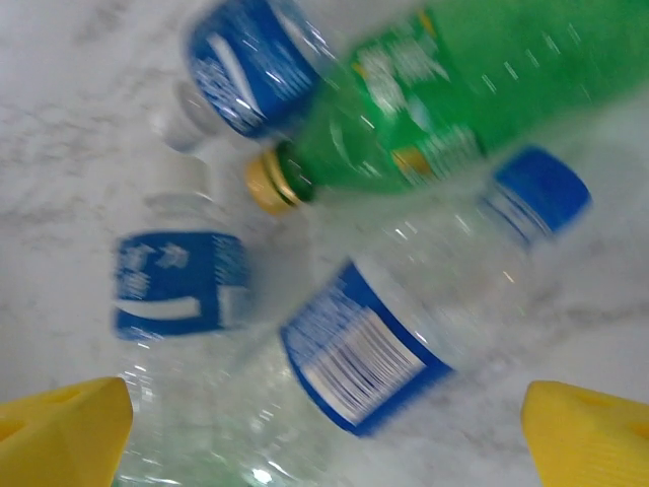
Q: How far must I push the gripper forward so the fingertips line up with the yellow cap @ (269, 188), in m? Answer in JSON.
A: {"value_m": 0.095}
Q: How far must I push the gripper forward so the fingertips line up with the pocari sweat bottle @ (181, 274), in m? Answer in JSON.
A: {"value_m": 0.082}
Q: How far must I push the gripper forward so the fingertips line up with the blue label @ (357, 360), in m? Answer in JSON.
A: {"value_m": 0.036}
